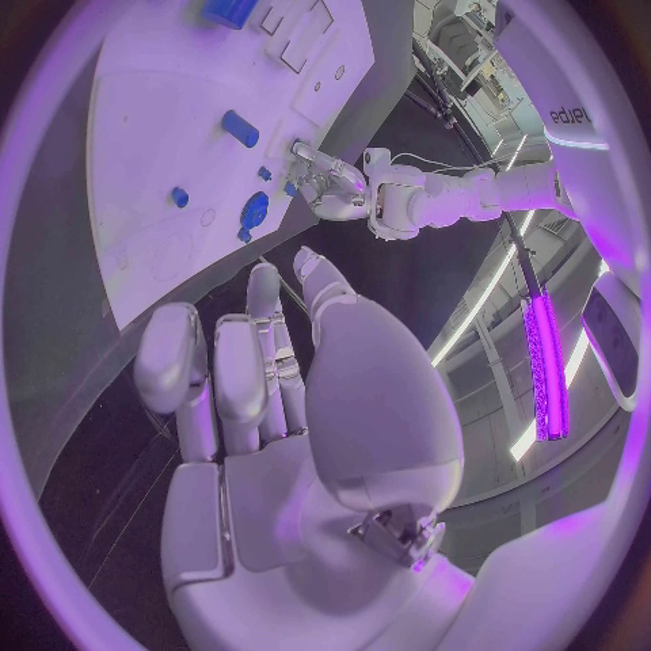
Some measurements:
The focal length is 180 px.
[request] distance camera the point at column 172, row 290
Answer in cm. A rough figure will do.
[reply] It's roughly 22 cm from the lens.
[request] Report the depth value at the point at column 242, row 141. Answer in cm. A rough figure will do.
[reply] The point at column 242, row 141 sits about 12 cm away.
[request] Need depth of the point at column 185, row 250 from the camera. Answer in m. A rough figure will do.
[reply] 0.20 m or so.
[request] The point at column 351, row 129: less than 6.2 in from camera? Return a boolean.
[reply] false
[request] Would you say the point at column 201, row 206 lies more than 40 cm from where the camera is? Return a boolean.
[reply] false
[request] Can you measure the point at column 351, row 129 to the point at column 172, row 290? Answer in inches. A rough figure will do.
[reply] About 20 in apart.
